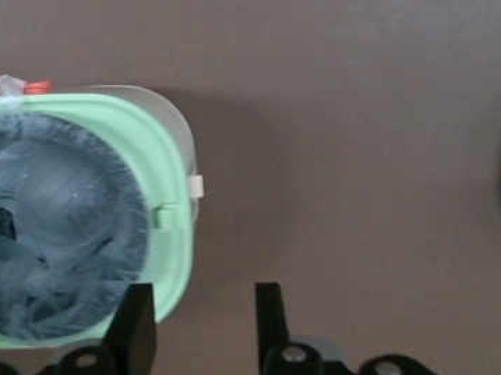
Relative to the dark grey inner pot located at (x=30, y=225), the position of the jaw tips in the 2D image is lower.
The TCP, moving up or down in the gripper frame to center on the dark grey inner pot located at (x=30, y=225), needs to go 3 centimetres down.
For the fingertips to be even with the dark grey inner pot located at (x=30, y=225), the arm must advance 15 centimetres.
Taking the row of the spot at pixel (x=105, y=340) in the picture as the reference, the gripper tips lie above it.
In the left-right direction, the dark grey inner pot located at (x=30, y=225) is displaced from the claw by 11 centimetres left.
